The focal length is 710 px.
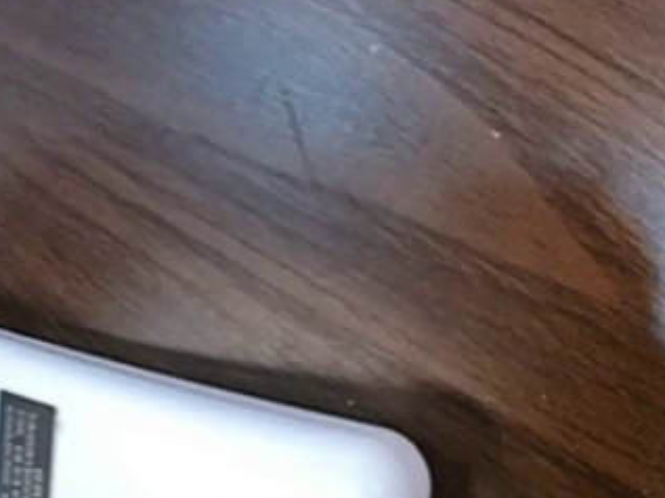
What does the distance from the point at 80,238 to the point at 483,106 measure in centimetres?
8.6

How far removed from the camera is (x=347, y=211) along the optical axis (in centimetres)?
12.1

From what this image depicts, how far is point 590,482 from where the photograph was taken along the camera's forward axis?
0.101 meters

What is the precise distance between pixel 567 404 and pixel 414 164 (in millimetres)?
45

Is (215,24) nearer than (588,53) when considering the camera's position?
No

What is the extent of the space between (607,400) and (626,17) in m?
0.060

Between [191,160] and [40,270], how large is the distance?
45mm

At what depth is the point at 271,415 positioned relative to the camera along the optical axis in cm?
10.6

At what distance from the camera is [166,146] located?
0.448ft

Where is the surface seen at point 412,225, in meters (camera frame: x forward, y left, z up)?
(0.116, -0.013, 0.004)

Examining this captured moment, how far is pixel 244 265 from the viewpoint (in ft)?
0.418

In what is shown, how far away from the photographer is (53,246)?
0.147m

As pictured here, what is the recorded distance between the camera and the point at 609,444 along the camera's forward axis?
0.100 meters

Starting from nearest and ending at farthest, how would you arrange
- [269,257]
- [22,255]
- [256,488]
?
[256,488] < [269,257] < [22,255]

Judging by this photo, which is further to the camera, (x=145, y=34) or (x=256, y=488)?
(x=145, y=34)

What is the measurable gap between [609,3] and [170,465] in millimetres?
102

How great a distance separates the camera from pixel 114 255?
5.50 inches

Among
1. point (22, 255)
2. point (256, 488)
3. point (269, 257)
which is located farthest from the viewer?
point (22, 255)

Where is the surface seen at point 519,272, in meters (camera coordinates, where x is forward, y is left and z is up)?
(0.108, -0.029, -0.004)

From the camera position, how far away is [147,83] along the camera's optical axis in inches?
5.52

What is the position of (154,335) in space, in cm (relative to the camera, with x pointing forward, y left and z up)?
(13.4, 3.4, -1.7)

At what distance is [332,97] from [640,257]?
0.059 metres

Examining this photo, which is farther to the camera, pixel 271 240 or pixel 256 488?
pixel 271 240
